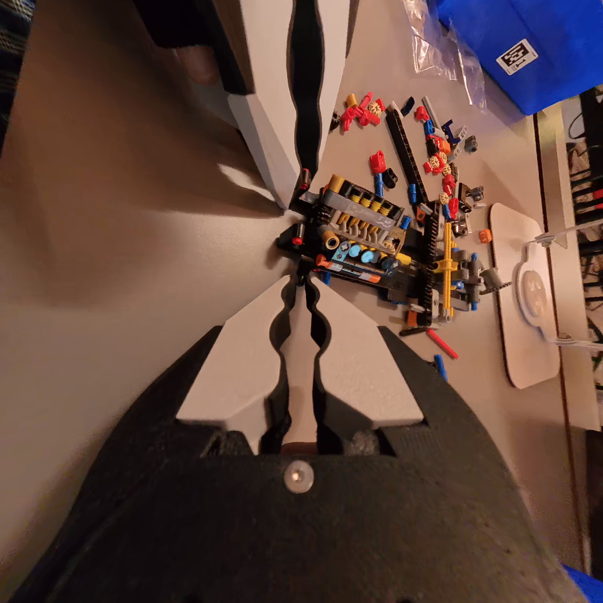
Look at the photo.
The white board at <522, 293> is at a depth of 0.312m.
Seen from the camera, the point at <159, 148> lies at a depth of 0.125m.
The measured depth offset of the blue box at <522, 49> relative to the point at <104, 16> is 0.196m.
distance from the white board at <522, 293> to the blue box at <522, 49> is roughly 0.303m
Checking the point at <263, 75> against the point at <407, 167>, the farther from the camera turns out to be the point at <407, 167>.
